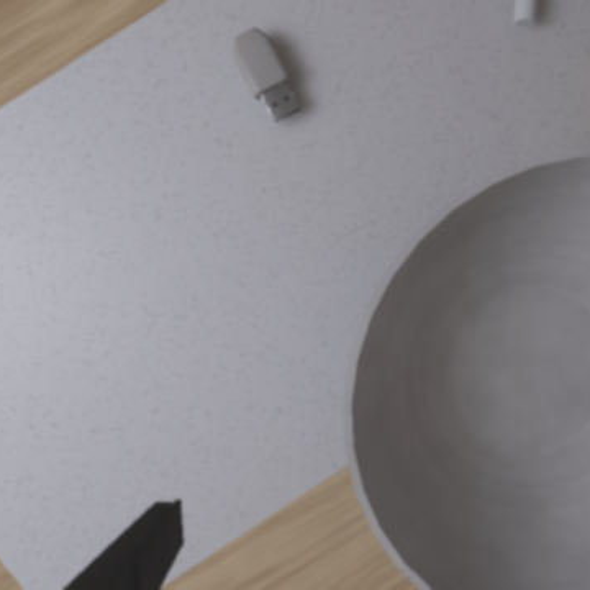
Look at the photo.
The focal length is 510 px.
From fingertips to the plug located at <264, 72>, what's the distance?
About 17.1 centimeters straight-line.
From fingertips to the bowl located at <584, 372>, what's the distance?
About 15.6 centimeters straight-line.
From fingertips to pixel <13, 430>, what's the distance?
About 19.2 centimeters straight-line.
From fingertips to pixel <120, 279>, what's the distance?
About 16.2 centimeters straight-line.
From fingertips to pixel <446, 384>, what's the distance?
About 12.2 centimeters straight-line.
